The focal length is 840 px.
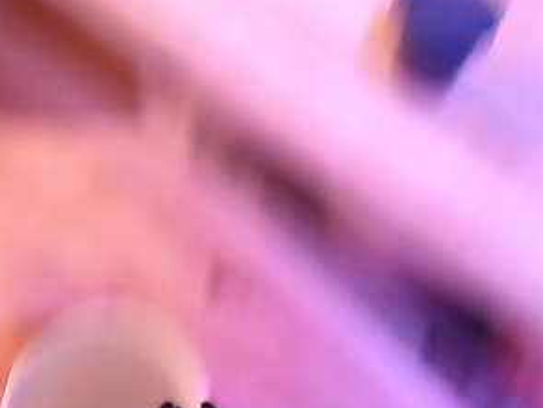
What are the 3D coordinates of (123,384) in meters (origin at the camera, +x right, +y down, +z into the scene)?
(-0.061, 0.075, 0.343)

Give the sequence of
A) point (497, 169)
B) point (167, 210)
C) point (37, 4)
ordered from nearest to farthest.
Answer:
1. point (497, 169)
2. point (167, 210)
3. point (37, 4)

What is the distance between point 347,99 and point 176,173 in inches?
6.58

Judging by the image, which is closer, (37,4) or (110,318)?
(110,318)

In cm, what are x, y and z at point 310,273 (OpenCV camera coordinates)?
(2.0, 3.7, 45.1)

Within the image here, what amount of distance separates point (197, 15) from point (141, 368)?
146mm

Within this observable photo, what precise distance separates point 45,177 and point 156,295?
98 mm

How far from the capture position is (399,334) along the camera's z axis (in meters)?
0.434

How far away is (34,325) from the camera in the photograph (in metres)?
0.430

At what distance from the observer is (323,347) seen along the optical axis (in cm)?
43.4

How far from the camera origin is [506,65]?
1.126 feet

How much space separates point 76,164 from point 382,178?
0.219 m

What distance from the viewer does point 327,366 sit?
0.429 metres

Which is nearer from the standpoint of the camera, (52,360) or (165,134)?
(52,360)

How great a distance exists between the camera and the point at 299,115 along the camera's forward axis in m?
0.328

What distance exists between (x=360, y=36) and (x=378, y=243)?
87 mm

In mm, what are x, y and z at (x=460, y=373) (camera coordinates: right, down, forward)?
(89, 81, 409)

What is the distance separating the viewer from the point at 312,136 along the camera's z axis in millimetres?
325

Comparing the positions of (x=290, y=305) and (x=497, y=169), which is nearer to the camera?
(x=497, y=169)

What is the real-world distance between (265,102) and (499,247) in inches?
3.97

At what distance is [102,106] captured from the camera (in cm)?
49.4

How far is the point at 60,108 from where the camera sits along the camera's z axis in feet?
1.615

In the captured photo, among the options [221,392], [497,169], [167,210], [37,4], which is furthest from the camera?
[37,4]
